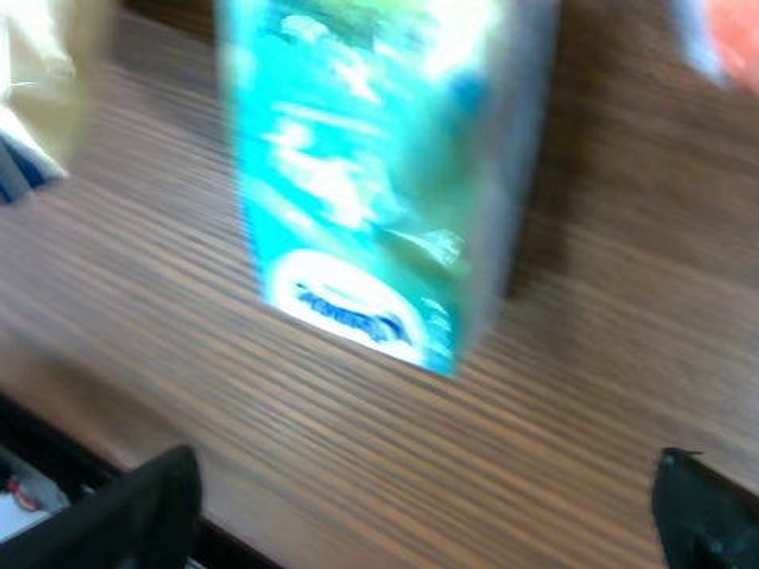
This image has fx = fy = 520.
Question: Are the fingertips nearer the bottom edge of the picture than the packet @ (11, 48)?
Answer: yes

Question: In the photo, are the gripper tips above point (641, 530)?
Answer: yes

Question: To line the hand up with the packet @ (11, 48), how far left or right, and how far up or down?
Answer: 8.8 centimeters to the left / 7.2 centimeters up

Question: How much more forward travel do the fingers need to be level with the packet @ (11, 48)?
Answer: 4.6 centimeters

